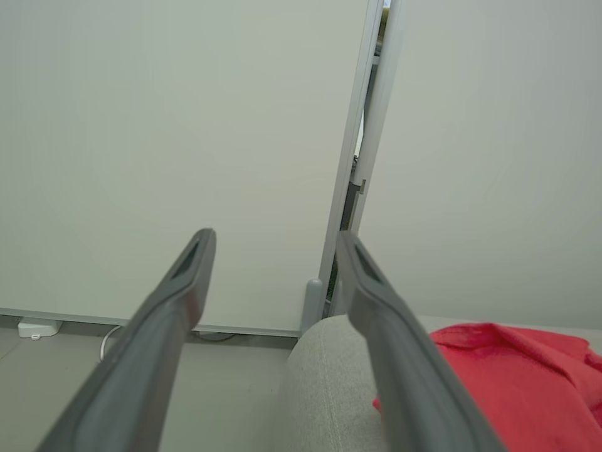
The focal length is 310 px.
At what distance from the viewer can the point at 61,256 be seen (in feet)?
2.199

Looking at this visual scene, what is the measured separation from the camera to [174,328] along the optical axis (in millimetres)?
73

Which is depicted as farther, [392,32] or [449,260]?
[449,260]

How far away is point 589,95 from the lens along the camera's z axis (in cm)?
65.8

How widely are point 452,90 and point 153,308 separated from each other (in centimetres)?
71.6

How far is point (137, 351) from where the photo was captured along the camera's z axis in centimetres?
6.2

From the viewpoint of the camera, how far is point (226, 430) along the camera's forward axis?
60.8 centimetres

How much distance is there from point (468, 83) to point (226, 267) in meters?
0.649

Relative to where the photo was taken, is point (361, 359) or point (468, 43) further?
point (468, 43)

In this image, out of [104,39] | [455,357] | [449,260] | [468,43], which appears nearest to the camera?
[455,357]

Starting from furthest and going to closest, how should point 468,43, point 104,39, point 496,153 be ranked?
1. point 496,153
2. point 468,43
3. point 104,39

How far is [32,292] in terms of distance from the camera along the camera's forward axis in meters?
0.695

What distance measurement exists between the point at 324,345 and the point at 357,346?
4.5 centimetres

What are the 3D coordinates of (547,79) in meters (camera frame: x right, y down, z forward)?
(0.504, -0.301, 0.639)

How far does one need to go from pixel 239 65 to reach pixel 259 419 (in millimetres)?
724

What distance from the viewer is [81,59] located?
53.9 centimetres

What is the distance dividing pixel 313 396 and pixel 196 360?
51.9cm

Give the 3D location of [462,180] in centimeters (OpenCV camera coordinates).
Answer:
(35.7, -10.1, 70.2)

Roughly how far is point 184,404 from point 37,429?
27.5cm

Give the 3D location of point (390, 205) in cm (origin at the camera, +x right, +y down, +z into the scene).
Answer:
(20.2, -4.6, 70.7)

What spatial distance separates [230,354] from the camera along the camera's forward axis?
0.802m

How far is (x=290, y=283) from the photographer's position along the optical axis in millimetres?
755

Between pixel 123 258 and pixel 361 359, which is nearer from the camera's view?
pixel 361 359
